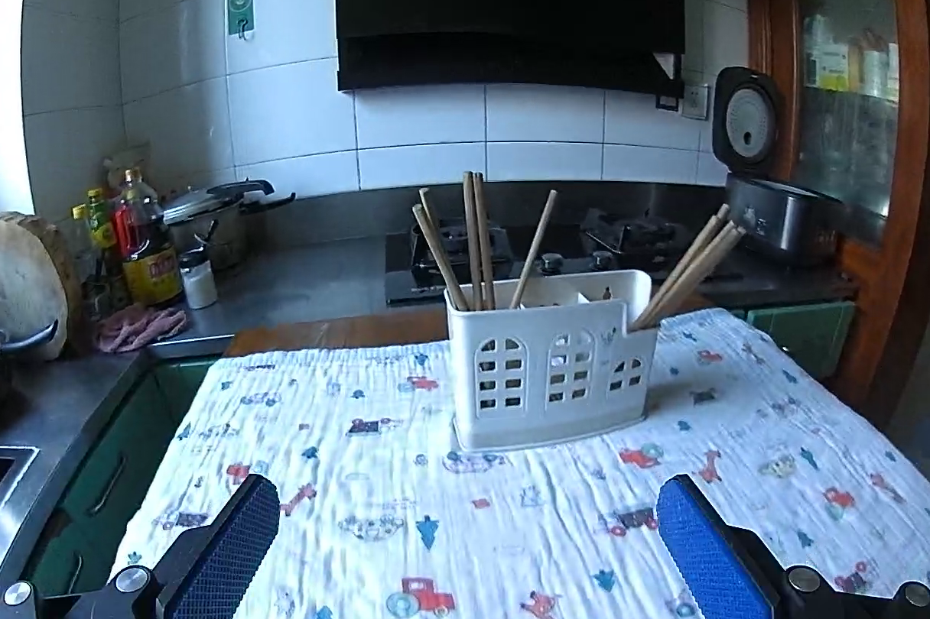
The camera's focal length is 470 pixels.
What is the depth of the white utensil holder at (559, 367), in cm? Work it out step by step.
Real size ≈ 15.6 cm
Edges: (547, 276), (560, 441)
Size in the image = √((560 − 547)² + (441 − 276)²) = 166 px
Distance from the camera = focal length × real size / size in the image = 470 × 15.6 / 166 = 44.2 cm
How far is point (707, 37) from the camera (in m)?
1.048
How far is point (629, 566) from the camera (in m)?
0.305
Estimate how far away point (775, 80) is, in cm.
102.7
